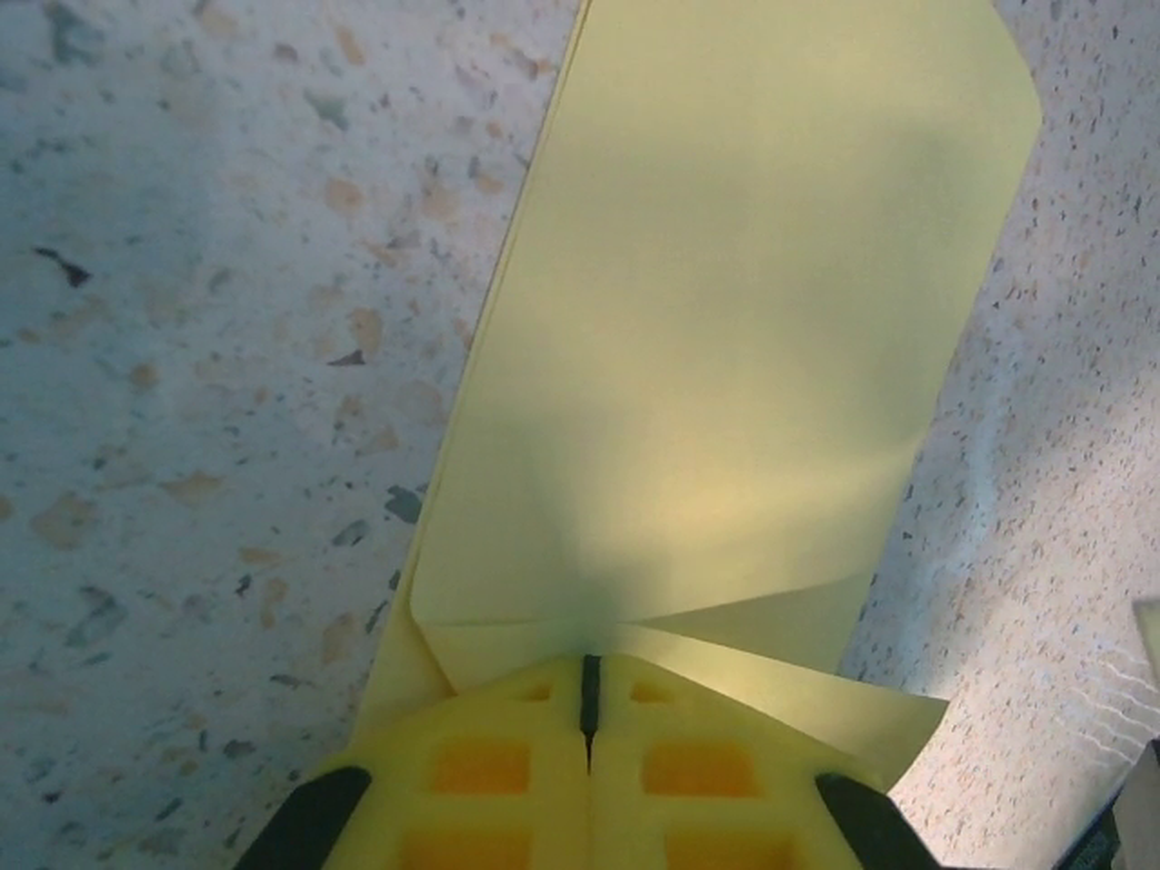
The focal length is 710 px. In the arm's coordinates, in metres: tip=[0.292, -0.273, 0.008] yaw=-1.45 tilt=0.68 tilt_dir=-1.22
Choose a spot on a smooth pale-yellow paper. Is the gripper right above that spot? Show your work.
Smooth pale-yellow paper: at (771, 185)
Where the gripper would land: (582, 687)
Offset right in the picture ≈ 0.030 m
Offset up in the picture ≈ 0.063 m
Picture right, in the arm's axes = (cos(yaw), sin(yaw)) = (cos(-1.45), sin(-1.45)) = (0.121, -0.993)
Picture up, in the arm's axes = (-sin(yaw), cos(yaw)) = (0.993, 0.121)
Move = offset right · picture right + offset up · picture up = 0.030 · (0.121, -0.993) + 0.063 · (0.993, 0.121) = (0.066, -0.022) m
New position = tip + move = (0.292, -0.273) + (0.066, -0.022) = (0.358, -0.295) m
Length of the move = √(0.066² + (-0.022)²) = 0.070 m
Lined up (within 0.02 m)? 0.070 ≥ 0.02, so no
